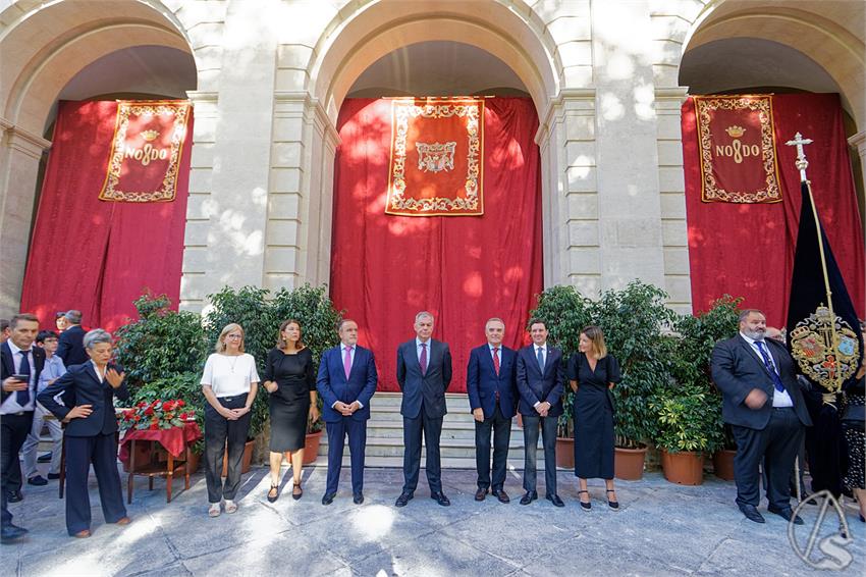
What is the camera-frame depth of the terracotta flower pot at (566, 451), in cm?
551.2
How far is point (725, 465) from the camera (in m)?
5.129
